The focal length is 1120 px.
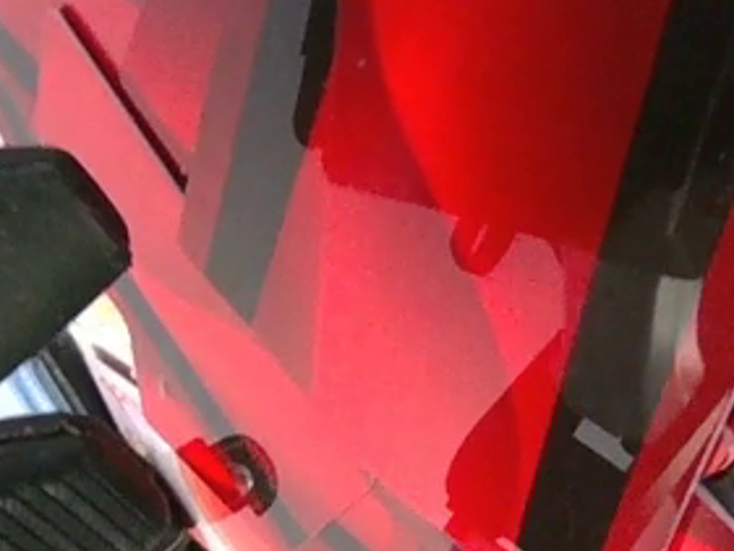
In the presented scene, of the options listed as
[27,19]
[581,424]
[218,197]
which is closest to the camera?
[581,424]

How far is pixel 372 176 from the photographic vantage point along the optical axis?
0.441ft

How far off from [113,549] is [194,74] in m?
0.077

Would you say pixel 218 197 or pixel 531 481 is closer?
pixel 531 481

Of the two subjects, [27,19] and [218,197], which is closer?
[218,197]

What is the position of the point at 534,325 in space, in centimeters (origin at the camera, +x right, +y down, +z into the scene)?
(1.9, 0.6, 12.4)

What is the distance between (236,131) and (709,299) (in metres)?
0.074

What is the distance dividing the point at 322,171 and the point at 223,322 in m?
0.053

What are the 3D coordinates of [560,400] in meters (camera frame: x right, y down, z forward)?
(0.023, 0.015, 0.128)

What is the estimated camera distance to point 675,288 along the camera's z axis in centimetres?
10.5

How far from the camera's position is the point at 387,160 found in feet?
0.428

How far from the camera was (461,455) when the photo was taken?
15.1cm

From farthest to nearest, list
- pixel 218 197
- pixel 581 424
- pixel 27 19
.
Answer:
pixel 27 19 → pixel 218 197 → pixel 581 424

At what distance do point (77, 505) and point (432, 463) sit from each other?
7.4cm

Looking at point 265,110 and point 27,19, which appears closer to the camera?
point 265,110

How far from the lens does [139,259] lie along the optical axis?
8.00 inches

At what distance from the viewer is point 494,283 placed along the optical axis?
0.126 meters

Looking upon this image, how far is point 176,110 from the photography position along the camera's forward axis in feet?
0.539

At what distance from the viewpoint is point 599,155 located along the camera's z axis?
0.343 ft

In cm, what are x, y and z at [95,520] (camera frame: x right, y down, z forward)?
(-2.2, 2.1, 9.4)

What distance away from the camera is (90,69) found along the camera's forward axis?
0.590 ft

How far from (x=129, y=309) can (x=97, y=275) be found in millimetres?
102

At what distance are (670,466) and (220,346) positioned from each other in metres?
0.095
